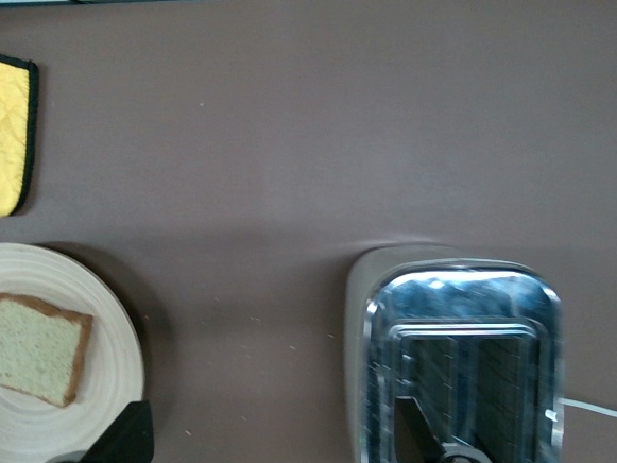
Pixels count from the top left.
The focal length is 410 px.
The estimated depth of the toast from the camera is 47.6 cm.
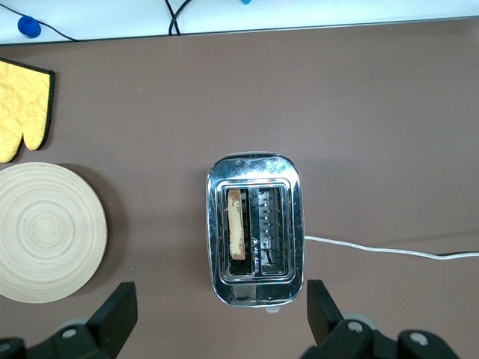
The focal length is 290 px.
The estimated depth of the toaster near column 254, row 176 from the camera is 45.5 cm.
